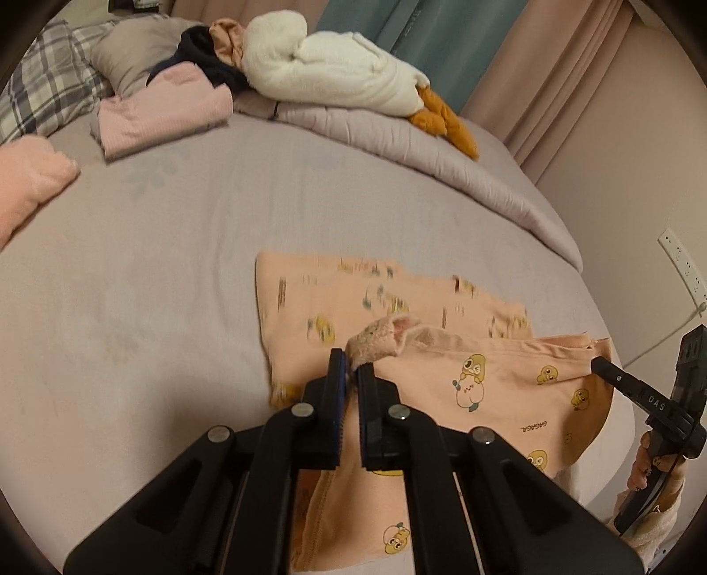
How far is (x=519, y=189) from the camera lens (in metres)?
0.754

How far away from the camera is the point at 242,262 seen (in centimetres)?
24.0

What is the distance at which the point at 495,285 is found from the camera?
40.0cm

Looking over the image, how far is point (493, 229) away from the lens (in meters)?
0.545

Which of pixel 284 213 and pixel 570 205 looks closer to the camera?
pixel 284 213

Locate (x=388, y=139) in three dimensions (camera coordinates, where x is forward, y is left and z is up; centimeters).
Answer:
(51.6, -7.5, 32.3)

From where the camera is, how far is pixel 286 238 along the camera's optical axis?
11.13 inches

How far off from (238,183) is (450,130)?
0.681 metres

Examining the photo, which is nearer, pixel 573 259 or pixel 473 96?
pixel 573 259

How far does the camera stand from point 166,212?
9.30 inches

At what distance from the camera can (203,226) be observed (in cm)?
24.7

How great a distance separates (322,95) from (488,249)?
0.453 meters

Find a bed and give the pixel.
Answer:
[176,247]

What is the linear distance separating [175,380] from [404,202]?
42.0 cm

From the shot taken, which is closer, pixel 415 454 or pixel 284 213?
pixel 415 454

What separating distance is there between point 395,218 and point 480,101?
3.886 ft

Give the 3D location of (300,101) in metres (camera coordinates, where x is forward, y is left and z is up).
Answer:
(0.453, 0.109, 0.390)

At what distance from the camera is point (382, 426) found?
0.077 meters
